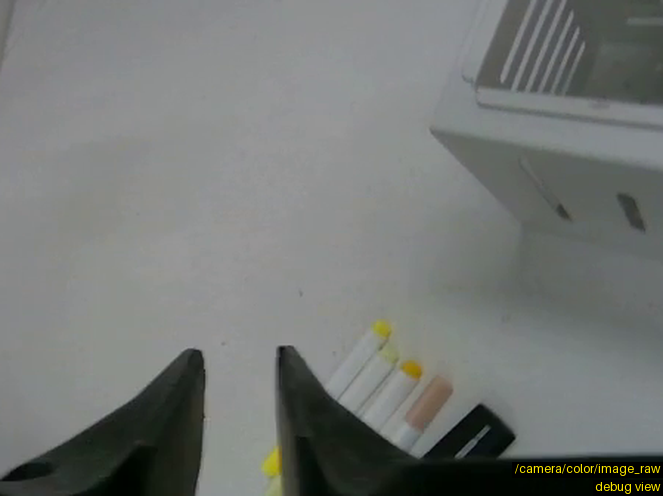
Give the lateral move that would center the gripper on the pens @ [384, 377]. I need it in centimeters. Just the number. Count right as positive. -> +7.8
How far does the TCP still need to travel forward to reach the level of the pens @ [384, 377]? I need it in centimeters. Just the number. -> 9.6
